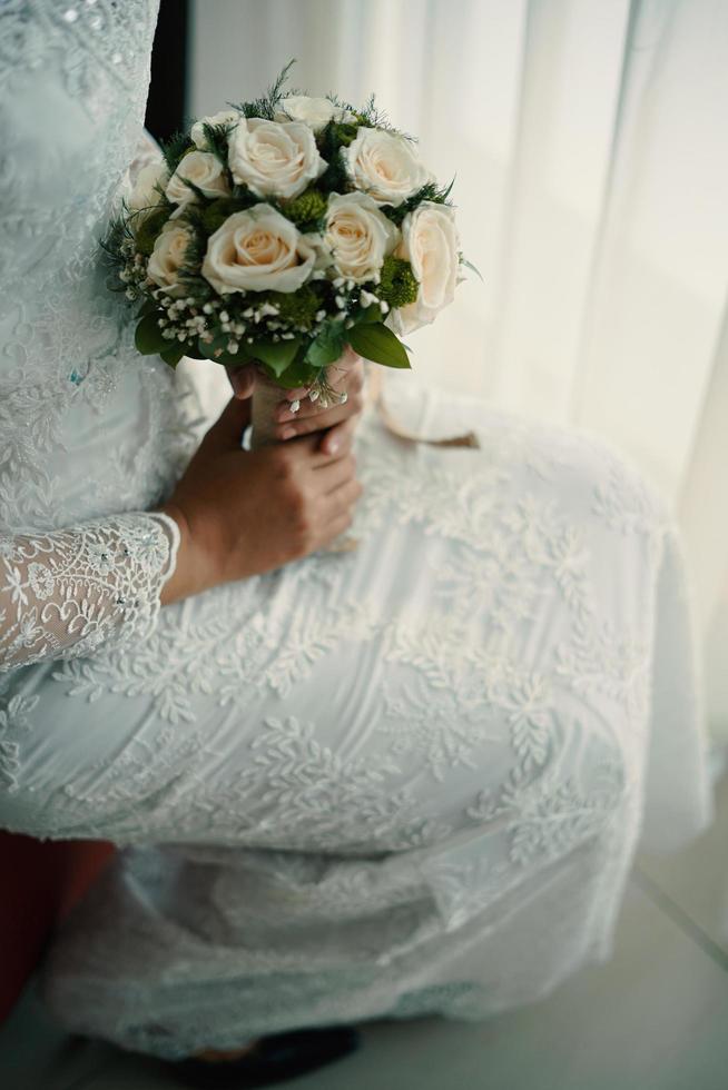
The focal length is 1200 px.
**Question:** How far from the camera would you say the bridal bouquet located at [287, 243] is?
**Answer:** 69.4 cm

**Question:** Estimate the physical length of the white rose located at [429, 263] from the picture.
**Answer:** 7.4 cm

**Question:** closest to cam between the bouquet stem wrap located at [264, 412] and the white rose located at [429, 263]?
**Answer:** The white rose

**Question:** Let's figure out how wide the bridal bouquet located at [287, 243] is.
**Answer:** 20.6 cm

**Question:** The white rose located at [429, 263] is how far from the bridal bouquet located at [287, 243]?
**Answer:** 9.4 cm

